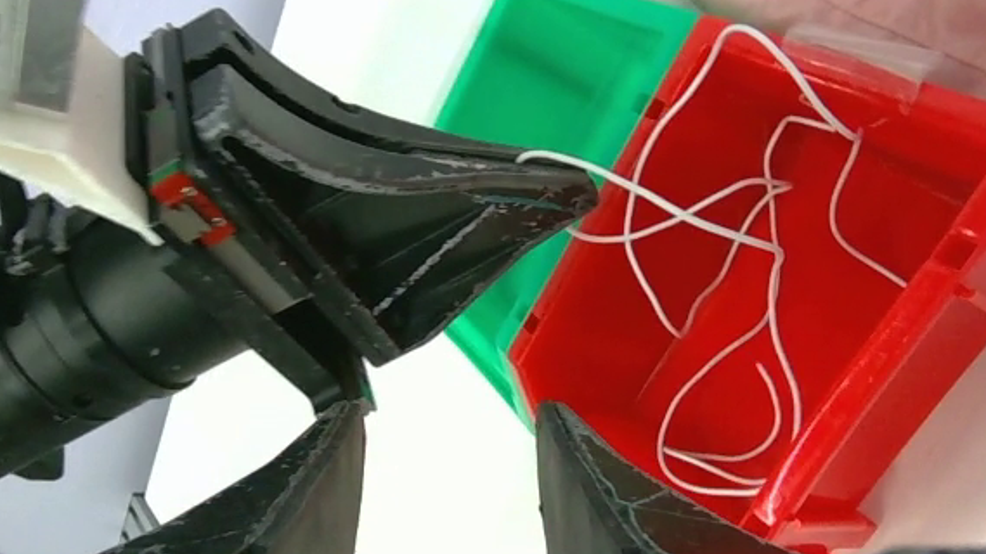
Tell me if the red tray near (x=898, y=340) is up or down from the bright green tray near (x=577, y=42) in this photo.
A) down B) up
A
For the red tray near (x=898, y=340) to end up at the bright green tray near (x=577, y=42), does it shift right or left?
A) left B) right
A
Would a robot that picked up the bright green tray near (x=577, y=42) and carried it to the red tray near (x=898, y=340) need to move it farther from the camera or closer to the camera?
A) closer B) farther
A
